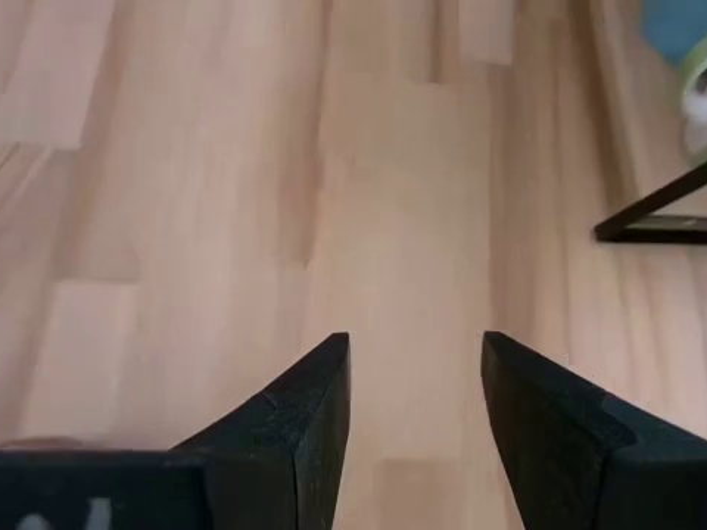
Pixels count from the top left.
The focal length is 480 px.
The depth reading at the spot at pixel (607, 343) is 291 millimeters.
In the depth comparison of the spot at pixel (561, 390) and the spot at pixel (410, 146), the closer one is the spot at pixel (561, 390).
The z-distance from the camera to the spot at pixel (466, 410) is 268 millimeters.
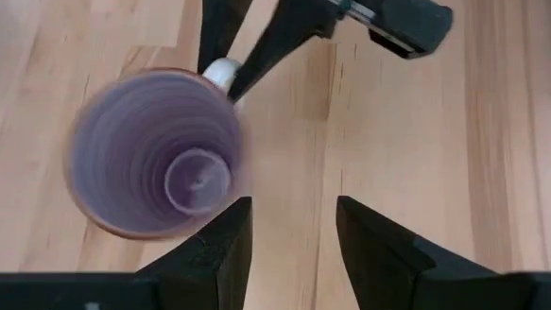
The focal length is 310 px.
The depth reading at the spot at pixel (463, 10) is 273 millimeters.
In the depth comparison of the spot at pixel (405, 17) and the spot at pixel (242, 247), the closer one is the spot at pixel (242, 247).
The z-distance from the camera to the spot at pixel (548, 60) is 260 millimeters.
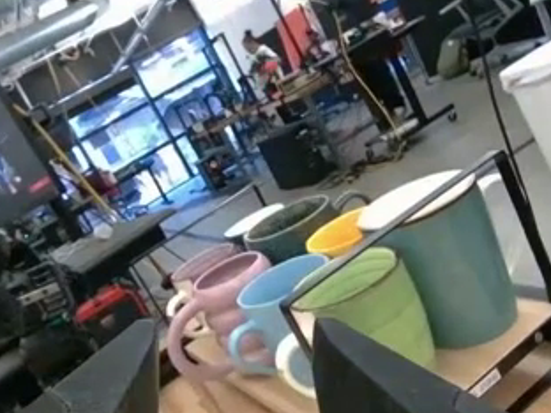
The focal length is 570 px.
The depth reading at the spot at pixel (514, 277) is 480 millimeters.
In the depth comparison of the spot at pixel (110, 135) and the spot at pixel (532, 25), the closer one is the spot at pixel (532, 25).
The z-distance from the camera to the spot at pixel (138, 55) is 5238 millimeters.
